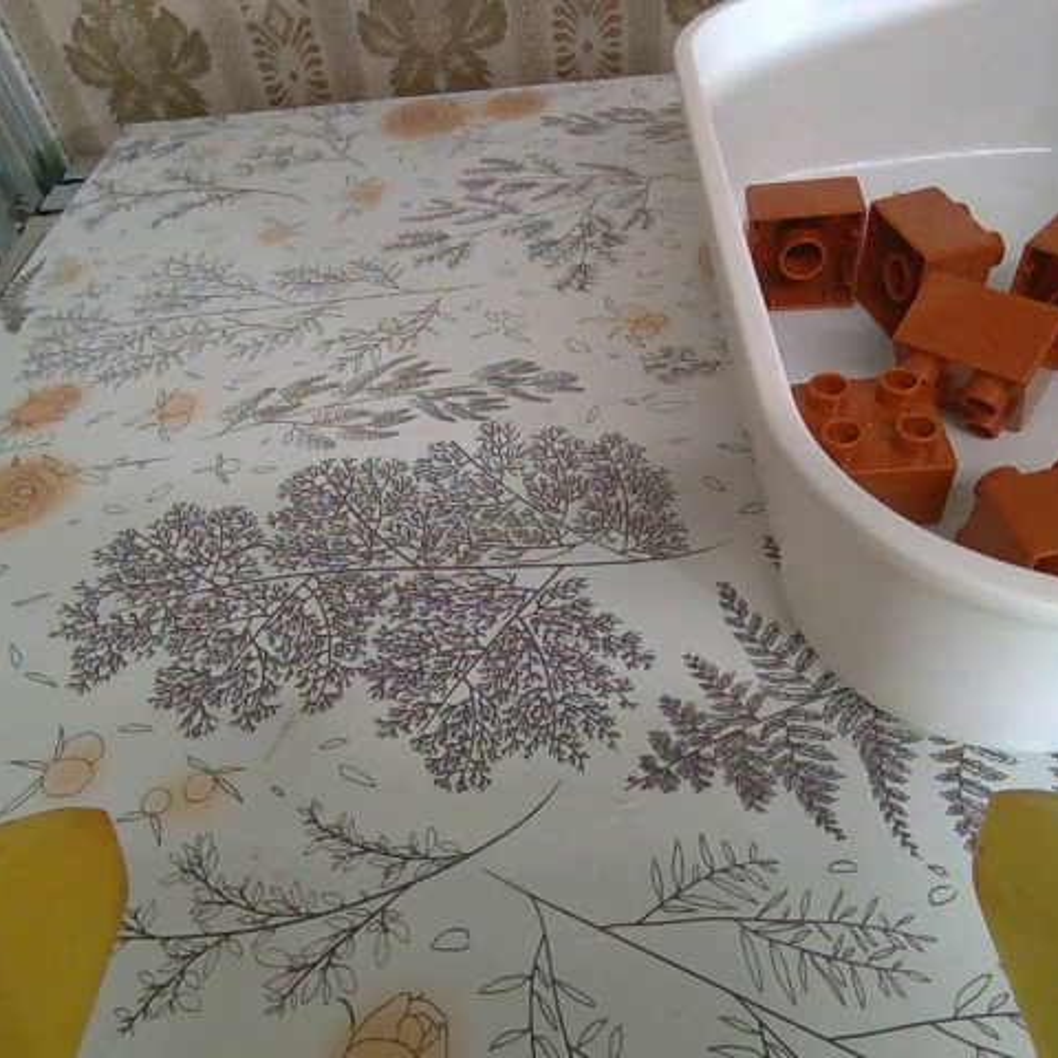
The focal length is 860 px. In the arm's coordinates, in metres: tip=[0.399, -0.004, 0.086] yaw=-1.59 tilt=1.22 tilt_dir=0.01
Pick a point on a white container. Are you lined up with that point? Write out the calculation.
White container: at (1039, 109)
Spot straight below the gripper: (582, 1019)
Error right in the image: about 0.166 m
Error up in the image: about 0.253 m
Image right, in the arm's axes = (cos(yaw), sin(yaw)) = (cos(-1.59), sin(-1.59)) = (-0.019, -1.000)
Image up, in the arm's axes = (-sin(yaw), cos(yaw)) = (1.000, -0.019)
Move = error right * image right + error up * image up = 0.166 * (-0.019, -1.000) + 0.253 * (1.000, -0.019) = (0.250, -0.171) m
Target = tip + move = (0.399, -0.004) + (0.250, -0.171) = (0.649, -0.175) m
Distance to move = sqrt(0.250^2 + (-0.171)^2) = 0.303 m
Lined up (within 0.02 m)? 0.303 >= 0.02, so no
